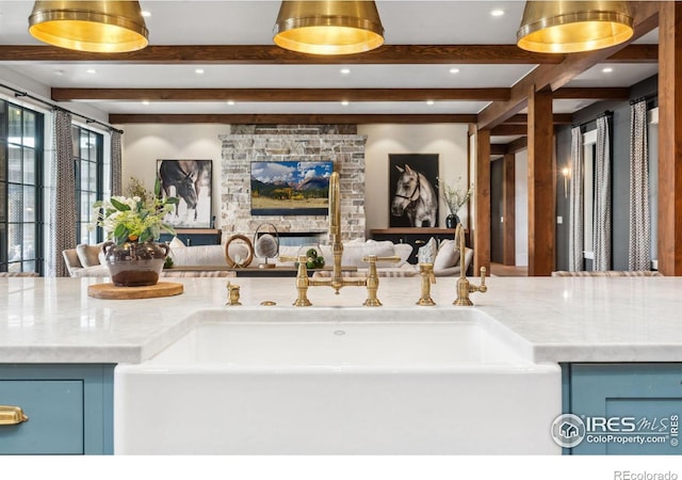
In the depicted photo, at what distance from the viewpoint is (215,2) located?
461cm

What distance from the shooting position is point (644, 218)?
6.93 meters

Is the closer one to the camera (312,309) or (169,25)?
(312,309)

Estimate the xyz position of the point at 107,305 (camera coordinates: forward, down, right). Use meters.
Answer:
(1.58, 0.18, -0.64)

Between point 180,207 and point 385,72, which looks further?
point 180,207

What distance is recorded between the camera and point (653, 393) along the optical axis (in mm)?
1030

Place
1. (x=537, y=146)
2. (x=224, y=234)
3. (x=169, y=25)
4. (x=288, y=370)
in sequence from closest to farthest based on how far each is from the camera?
(x=288, y=370)
(x=169, y=25)
(x=537, y=146)
(x=224, y=234)

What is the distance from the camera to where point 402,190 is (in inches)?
394

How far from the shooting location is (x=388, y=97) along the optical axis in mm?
7695

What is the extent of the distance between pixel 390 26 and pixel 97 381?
472cm

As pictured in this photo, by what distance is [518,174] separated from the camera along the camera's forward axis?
12.4 meters

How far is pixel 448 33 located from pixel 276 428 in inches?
199

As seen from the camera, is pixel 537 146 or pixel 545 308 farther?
pixel 537 146

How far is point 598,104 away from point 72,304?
8225 millimetres

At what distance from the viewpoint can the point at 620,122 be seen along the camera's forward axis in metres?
7.68

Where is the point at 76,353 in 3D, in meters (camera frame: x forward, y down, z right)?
(1.05, 0.21, -0.48)

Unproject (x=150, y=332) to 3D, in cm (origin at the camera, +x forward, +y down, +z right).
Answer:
(119, 19, -39)

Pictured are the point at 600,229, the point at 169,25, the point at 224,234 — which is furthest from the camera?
the point at 224,234

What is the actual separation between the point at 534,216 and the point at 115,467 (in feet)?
20.7

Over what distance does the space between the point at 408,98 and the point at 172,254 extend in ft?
13.9

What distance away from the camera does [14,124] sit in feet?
22.0

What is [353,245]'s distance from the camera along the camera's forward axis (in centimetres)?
553

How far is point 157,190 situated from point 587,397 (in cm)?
138
